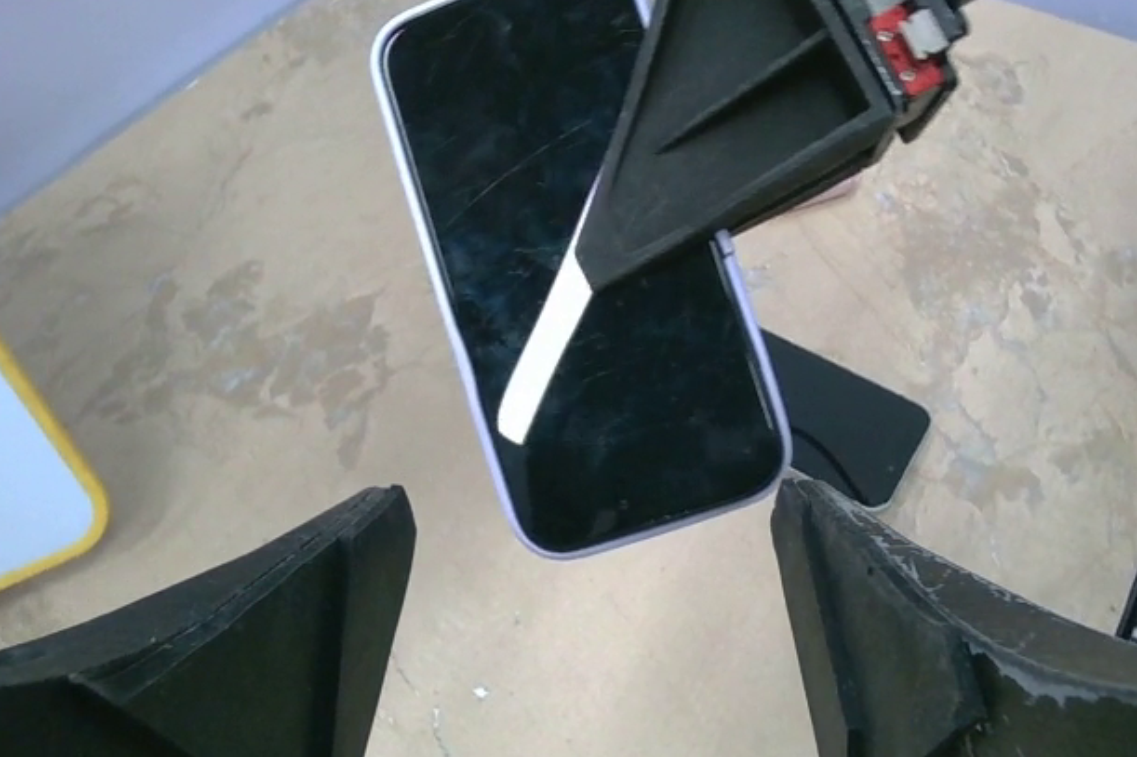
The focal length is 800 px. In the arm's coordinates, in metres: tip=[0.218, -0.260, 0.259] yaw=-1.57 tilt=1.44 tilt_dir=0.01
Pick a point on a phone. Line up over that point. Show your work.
Phone: at (652, 451)
Spot straight below the gripper: (649, 741)
Offset right in the image ~ 0.009 m
Offset up in the image ~ 0.033 m
Image right, in the arm's axes = (cos(yaw), sin(yaw)) = (cos(-1.57), sin(-1.57)) = (0.001, -1.000)
Image up, in the arm's axes = (-sin(yaw), cos(yaw)) = (1.000, 0.001)
Move = offset right * image right + offset up * image up = 0.009 * (0.001, -1.000) + 0.033 * (1.000, 0.001) = (0.033, -0.009) m
New position = tip + move = (0.218, -0.260) + (0.033, -0.009) = (0.251, -0.269) m
Length of the move = sqrt(0.033**2 + (-0.009)**2) = 0.034 m
Already lined up (within 0.02 m)? 0.034 >= 0.02, so no
